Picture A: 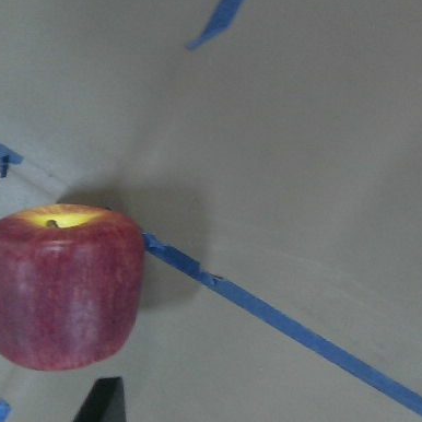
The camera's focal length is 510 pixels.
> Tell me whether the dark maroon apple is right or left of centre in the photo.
left
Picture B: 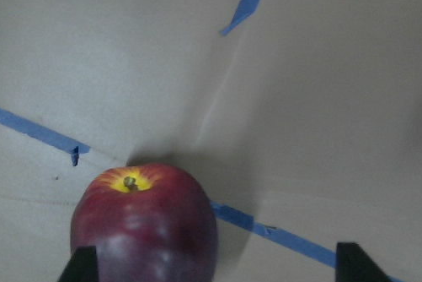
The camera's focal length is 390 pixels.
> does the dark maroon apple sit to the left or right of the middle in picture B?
left
